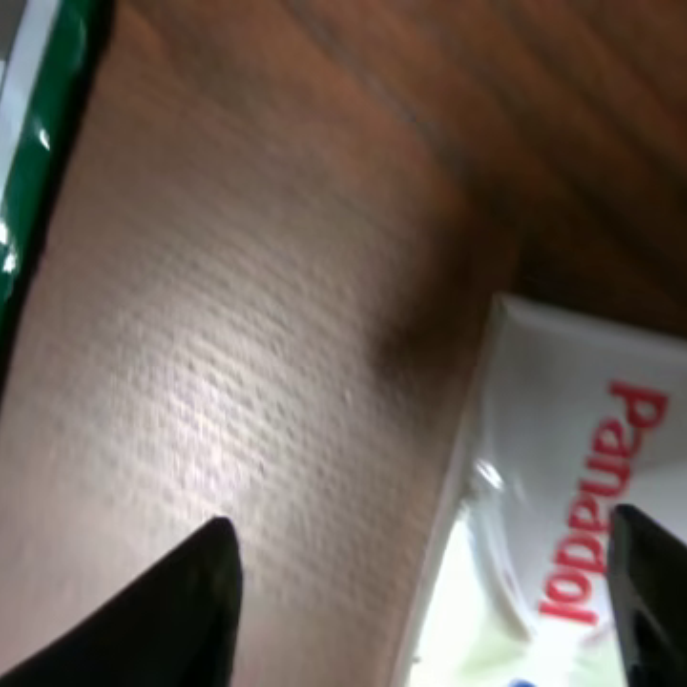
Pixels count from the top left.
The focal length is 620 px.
What's the along-axis gap between the gripper tips and the packet at [621, 416]? A rough figure will do.

1 inch

In the image, to point at the packet at [621, 416], up or down for the end effector?
(A) down
(B) up

(B)

Does the end effector need a leftward or rightward shift to align with the packet at [621, 416]?
(A) right
(B) left

(A)

